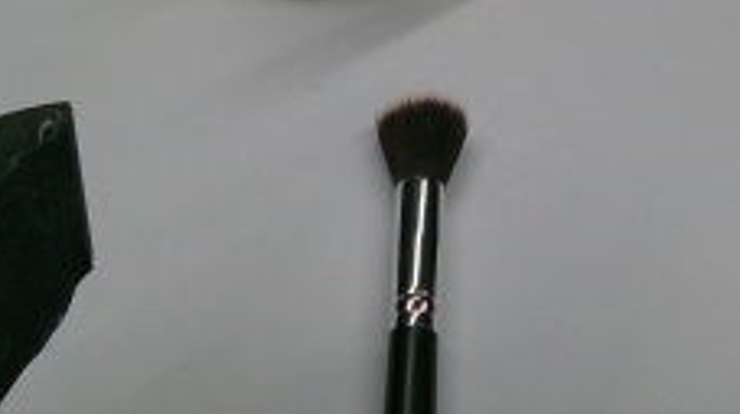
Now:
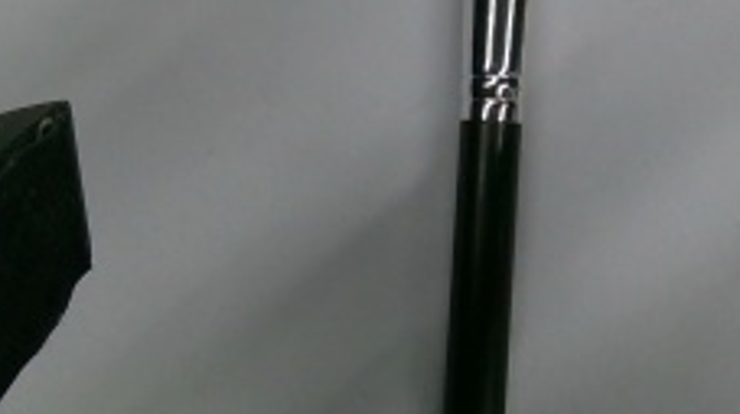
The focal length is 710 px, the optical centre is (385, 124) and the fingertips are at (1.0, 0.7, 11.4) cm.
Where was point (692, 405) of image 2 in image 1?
out of view
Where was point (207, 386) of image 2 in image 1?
out of view
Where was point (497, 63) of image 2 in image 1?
[417, 287]
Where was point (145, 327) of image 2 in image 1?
out of view
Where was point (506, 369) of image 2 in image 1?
out of view
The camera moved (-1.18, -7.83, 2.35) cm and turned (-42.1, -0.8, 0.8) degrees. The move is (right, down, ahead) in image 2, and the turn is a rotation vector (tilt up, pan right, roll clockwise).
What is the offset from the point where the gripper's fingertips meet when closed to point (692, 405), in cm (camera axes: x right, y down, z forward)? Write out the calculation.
In image 1: out of view, so can't triangulate
Estimated depth ≈ 13.7 cm
Right of the camera = (x - centre x) × depth / focal length = (692 - 385) × 13.7 / 710 = 5.9 cm
Down from the camera = (y - centre y) × depth / focal length = (405 - 124) × 13.7 / 710 = 5.4 cm
From the fingertips = (right, down, depth) - fingertips = (5.9, 5.4, 13.7) - (1.0, 0.7, 11.4) = (4.9, 4.7, 2.3) cm
If I closed now, would that point be between the fingertips? no
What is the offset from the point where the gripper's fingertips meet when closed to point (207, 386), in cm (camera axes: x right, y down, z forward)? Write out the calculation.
In image 1: out of view, so can't triangulate
Estimated depth ≈ 13.8 cm
Right of the camera = (x - centre x) × depth / focal length = (207 - 385) × 13.8 / 710 = -3.5 cm
Down from the camera = (y - centre y) × depth / focal length = (386 - 124) × 13.8 / 710 = 5.1 cm
From the fingertips = (right, down, depth) - fingertips = (-3.5, 5.1, 13.8) - (1.0, 0.7, 11.4) = (-4.5, 4.4, 2.4) cm
If I closed now, would that point be between the fingertips? no
